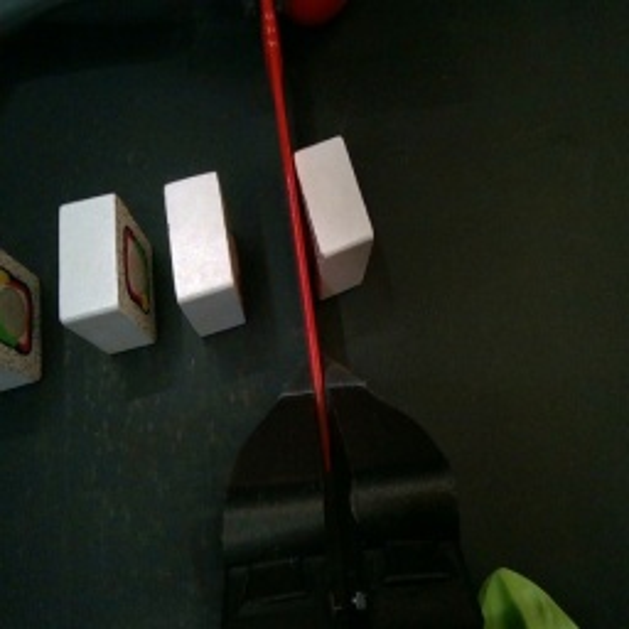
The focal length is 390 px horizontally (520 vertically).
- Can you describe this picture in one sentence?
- A black gripper points at a row of pale blocks on a dark surface, with a thin red strip running up from it past the blocks.
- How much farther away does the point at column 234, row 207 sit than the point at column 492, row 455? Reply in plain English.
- The offset in depth of the point at column 234, row 207 relative to the point at column 492, row 455 is 1.1 inches.
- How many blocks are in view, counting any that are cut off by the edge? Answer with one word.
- Four
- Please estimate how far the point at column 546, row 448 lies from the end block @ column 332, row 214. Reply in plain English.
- Taking depth into account, the point at column 546, row 448 and the end block @ column 332, row 214 are 4.6 inches apart.
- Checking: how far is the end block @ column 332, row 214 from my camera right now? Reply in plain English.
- Judging by eye, the end block @ column 332, row 214 is 5.6 inches from the camera.
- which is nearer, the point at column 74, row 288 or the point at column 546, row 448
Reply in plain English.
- Of the point at column 546, row 448 and the point at column 74, row 288, the one nearer the lens is the point at column 74, row 288.
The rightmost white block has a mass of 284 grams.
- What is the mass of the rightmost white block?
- The rightmost white block has a mass of 284 grams.
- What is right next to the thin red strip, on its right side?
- A white block
